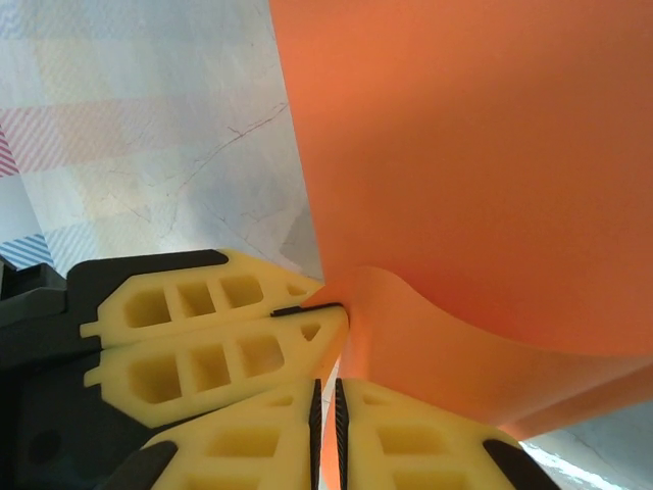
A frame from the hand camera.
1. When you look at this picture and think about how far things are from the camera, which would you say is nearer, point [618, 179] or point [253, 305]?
point [618, 179]
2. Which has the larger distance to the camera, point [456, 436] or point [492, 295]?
point [492, 295]
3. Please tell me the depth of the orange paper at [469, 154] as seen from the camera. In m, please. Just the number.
0.077
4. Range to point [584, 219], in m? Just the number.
0.067
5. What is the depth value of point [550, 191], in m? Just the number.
0.069
